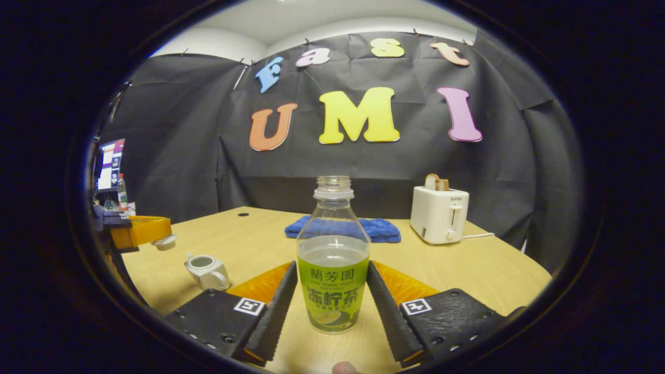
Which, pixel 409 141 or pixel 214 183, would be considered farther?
pixel 214 183

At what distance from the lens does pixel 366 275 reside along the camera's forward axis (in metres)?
0.126

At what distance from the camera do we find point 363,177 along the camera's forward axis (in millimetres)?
693

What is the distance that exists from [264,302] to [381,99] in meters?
0.838

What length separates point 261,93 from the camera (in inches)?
37.50

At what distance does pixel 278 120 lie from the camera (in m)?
0.865

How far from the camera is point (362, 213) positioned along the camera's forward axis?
0.720 m

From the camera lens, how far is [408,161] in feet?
2.020

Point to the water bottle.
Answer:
(333,270)

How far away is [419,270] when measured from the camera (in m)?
0.271

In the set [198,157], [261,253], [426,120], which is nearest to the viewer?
[261,253]

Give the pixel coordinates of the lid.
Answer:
[165,242]

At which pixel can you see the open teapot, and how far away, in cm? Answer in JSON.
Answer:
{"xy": [208, 270], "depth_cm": 16.0}

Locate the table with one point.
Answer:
(467, 265)

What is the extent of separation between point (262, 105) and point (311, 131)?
532 mm

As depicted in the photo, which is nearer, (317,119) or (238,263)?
(238,263)

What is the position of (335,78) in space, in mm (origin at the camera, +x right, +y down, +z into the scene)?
(8, -719, 730)

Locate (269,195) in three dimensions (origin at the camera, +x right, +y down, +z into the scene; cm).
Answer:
(-36.9, 2.3, 89.3)

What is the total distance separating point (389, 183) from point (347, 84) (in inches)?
24.53

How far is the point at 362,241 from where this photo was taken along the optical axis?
12.4 cm

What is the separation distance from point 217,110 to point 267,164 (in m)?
0.890
